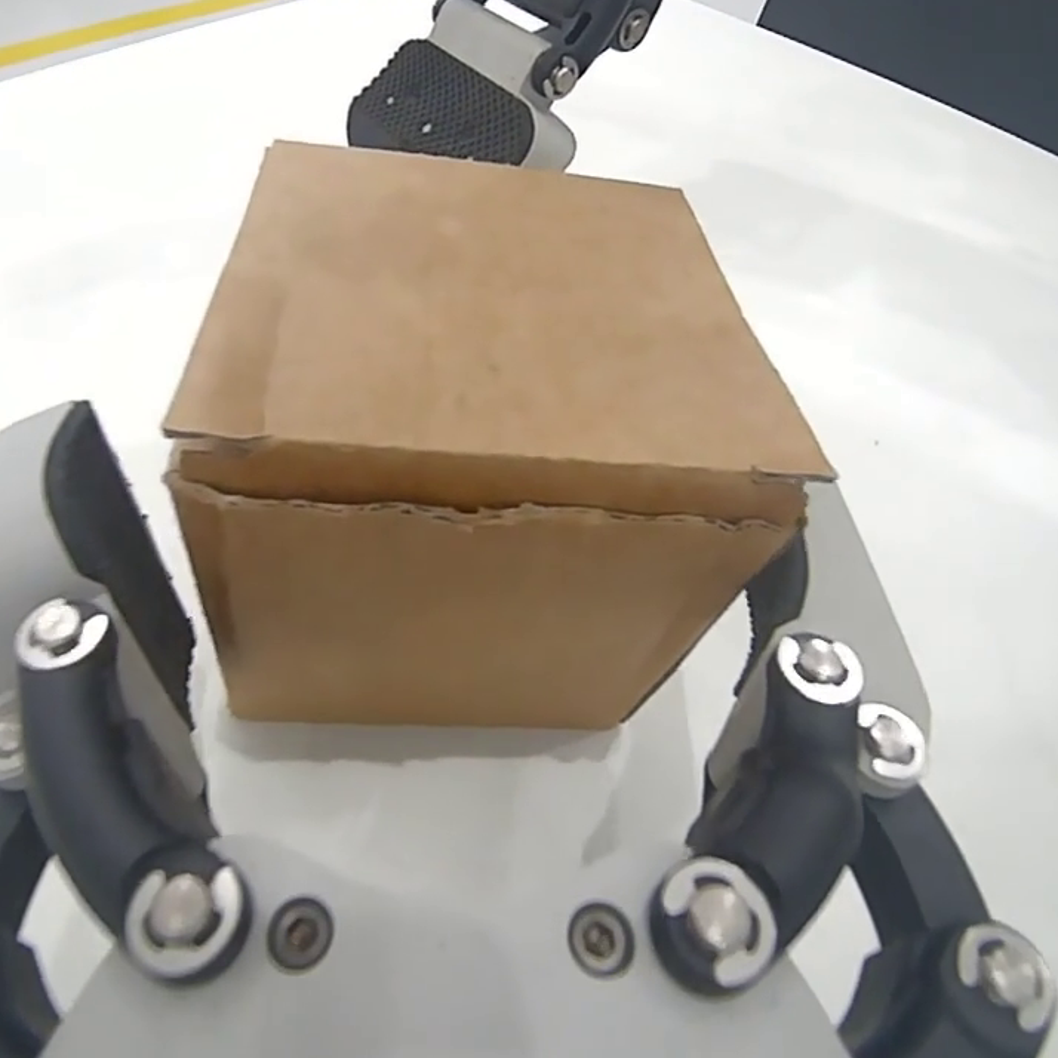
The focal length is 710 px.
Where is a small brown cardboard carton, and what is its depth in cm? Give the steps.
Position in the image: (483, 424)
Opposite edges: (165, 428), (819, 449)
Size in the image = √((819 - 165)² + (449 - 428)²) = 654 px
Physical size ≈ 8.3 cm
Distance from the camera = focal length × physical size / size in the image = 710 × 8.3 / 654 = 9.0 cm
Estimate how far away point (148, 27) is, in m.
1.79
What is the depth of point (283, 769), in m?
0.14
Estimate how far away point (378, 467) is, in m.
0.09
